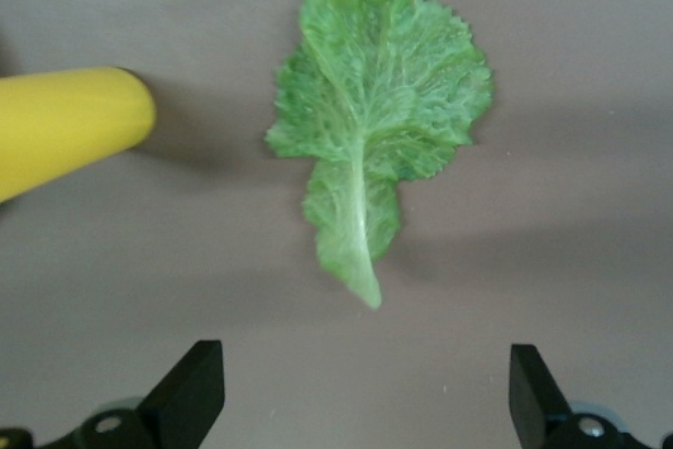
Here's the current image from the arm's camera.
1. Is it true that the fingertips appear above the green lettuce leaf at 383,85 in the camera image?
no
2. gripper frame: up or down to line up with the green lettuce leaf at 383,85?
up
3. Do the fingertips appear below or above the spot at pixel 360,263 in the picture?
below
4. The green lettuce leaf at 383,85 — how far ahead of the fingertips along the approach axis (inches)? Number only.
4.3
